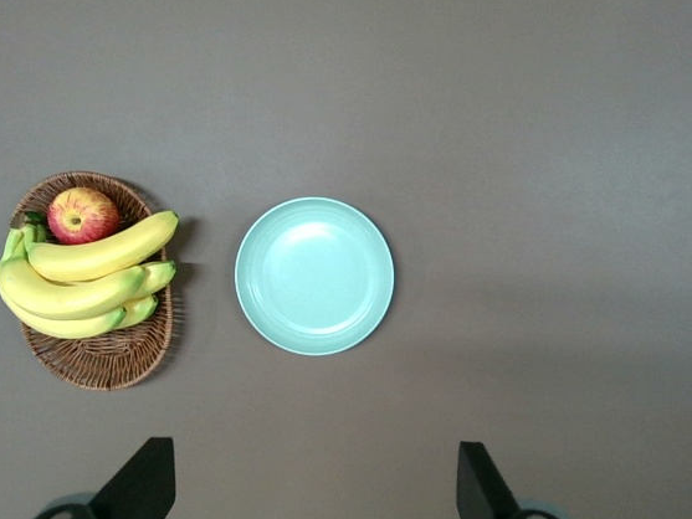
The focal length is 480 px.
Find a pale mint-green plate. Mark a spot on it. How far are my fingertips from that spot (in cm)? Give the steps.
Where the fingertips would meet: at (317, 469), depth ≈ 16.4 cm
Pale mint-green plate: at (314, 266), depth ≈ 62.1 cm
Ahead = object depth - fingertip depth = 62.1 - 16.4 = 45.7 cm
Right of the fingertips ≈ -3.2 cm
Down from the fingertips ≈ -8.9 cm
Distance = √(ahead² + right² + down²) = √(45.7² + (-3.2)² + (-8.9)²) = 46.7 cm
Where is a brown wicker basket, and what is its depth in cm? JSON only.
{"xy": [116, 359], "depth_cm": 64.2}
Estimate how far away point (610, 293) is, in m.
0.61
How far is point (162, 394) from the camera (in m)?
0.66
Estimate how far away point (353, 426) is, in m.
0.65
